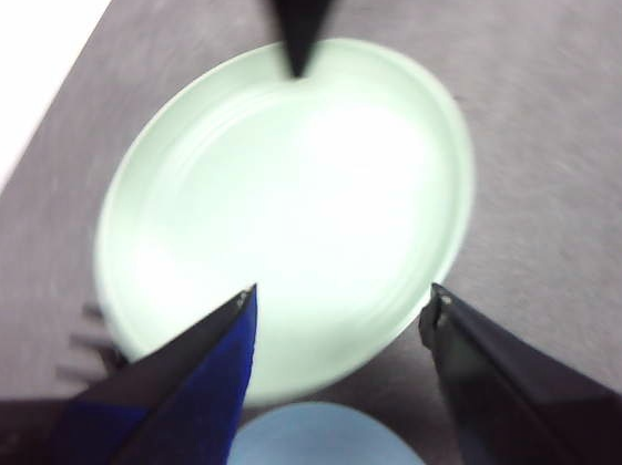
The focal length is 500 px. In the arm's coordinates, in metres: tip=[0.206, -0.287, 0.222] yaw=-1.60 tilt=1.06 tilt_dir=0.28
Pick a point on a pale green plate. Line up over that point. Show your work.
Pale green plate: at (320, 187)
Where the gripper would land: (538, 453)
Offset right in the image ≈ -0.062 m
Offset up in the image ≈ 0.119 m
Image right, in the arm's axes = (cos(yaw), sin(yaw)) = (cos(-1.60), sin(-1.60)) = (-0.029, -1.000)
Image up, in the arm's axes = (-sin(yaw), cos(yaw)) = (1.000, -0.029)
Move = offset right · image right + offset up · image up = -0.062 · (-0.029, -1.000) + 0.119 · (1.000, -0.029) = (0.121, 0.059) m
New position = tip + move = (0.206, -0.287) + (0.121, 0.059) = (0.327, -0.228) m
Distance to move = √(0.121² + 0.059²) = 0.135 m
Lined up before the move (within 0.02 m)? 0.135 ≥ 0.02, so no
